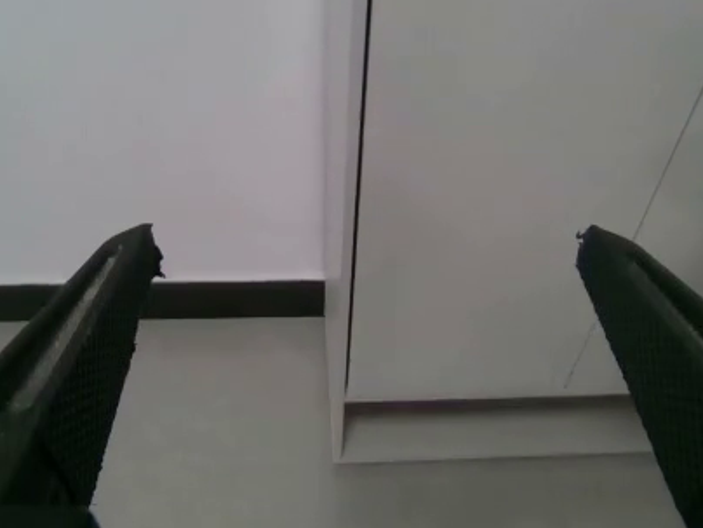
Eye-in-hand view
Q: At what distance from the camera does the spot at (294, 494) appear?
A: 61.2 centimetres.
Q: Which one is more distant from the lens: the spot at (80, 65) or the spot at (549, 443)?
A: The spot at (549, 443).
Q: Now find how far the spot at (80, 65) is from the spot at (199, 417).
A: 41.6 centimetres.
Q: Please tell me the depth of the spot at (200, 288) as seen from the camera.
A: 74.3 centimetres.
Q: Quick one: depth of the spot at (93, 89)?
A: 58.8 centimetres.
